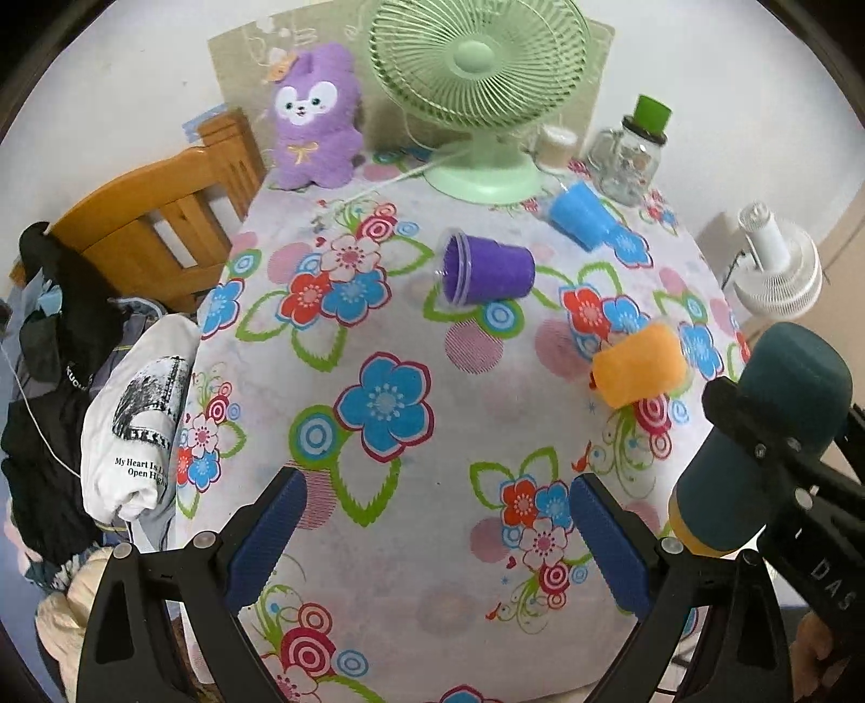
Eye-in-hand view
What's the physical length of the purple cup at (481, 269) in cm?
That's around 8.8 cm.
Camera-wise, the purple cup at (481, 269) or the purple plush toy, which is closer?
It's the purple cup.
distance from camera to the blue cup at (578, 213) in cm?
About 32.9 cm from the camera.
